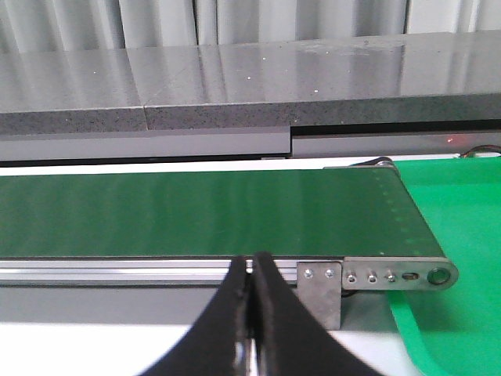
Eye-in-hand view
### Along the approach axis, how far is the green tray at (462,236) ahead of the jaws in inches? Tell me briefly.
It's 10.6 inches.

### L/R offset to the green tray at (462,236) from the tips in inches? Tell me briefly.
Something like 8.7 inches right.

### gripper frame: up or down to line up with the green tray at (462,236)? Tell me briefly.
It's down in the gripper's frame.

